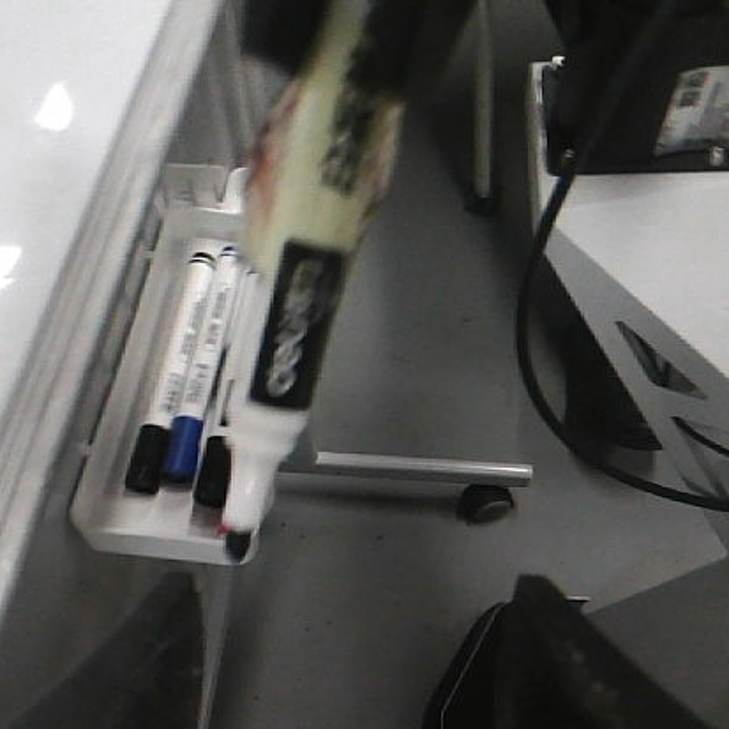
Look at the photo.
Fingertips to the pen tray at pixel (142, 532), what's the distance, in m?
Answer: 0.310 meters.
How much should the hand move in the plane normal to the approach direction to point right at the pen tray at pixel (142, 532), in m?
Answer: 0.094 meters to the left, then 0.134 meters down.
